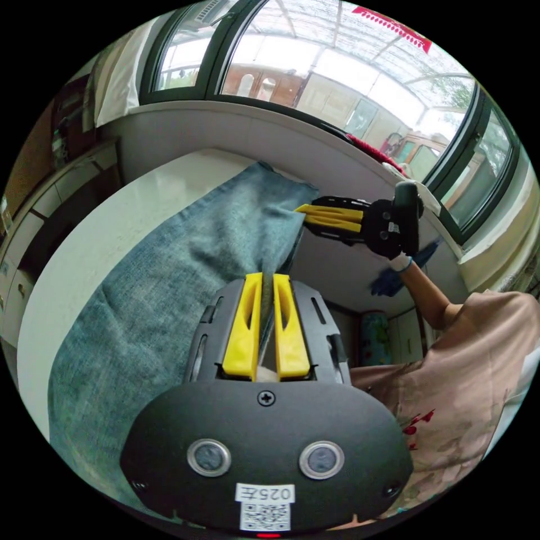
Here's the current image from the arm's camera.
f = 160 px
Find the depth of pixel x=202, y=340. 0.072 meters
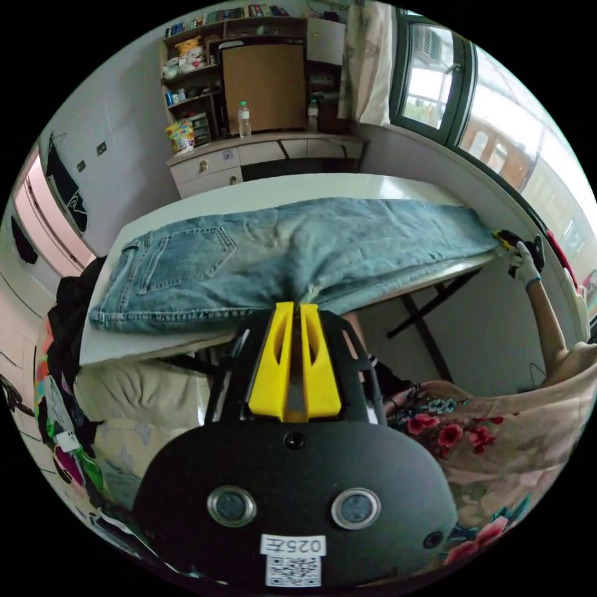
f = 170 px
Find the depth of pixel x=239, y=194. 0.373 meters
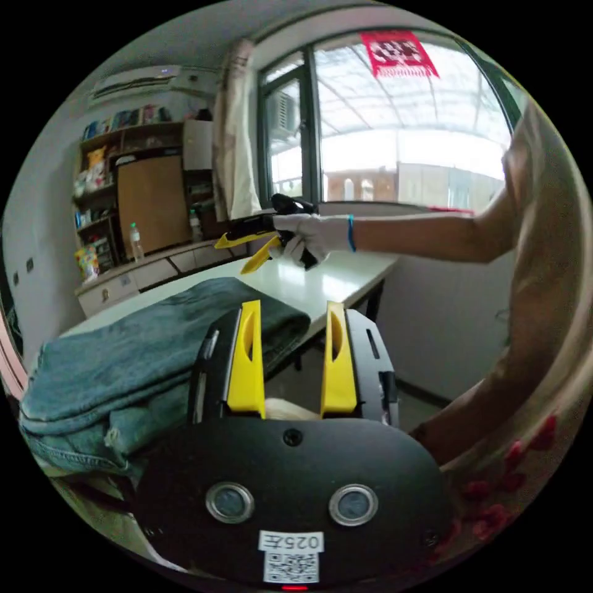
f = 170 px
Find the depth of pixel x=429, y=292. 0.608 meters
